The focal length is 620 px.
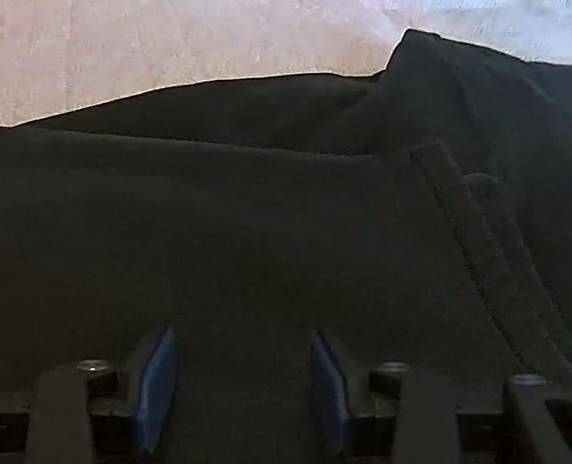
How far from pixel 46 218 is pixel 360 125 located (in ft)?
0.48

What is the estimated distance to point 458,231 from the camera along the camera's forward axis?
235 mm

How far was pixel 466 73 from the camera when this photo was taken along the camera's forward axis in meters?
0.31

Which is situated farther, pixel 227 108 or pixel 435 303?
pixel 227 108

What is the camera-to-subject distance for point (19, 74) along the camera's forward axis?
1.014 ft

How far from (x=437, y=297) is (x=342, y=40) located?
267 millimetres

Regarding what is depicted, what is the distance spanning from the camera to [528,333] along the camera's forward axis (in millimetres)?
206

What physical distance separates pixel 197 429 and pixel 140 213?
0.08 metres

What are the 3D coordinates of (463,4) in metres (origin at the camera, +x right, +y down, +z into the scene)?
(0.174, -0.216, 0.552)

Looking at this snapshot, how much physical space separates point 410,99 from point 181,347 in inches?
7.08

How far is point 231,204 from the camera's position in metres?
0.21

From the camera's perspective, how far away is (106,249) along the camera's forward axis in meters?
0.19

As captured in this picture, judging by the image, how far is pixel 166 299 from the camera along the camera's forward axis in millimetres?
182

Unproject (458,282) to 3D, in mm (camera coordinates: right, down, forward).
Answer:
(62, 19, 217)

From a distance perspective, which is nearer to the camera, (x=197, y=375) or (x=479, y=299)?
(x=197, y=375)

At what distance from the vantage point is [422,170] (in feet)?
0.84

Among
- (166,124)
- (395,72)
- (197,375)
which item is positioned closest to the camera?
(197,375)
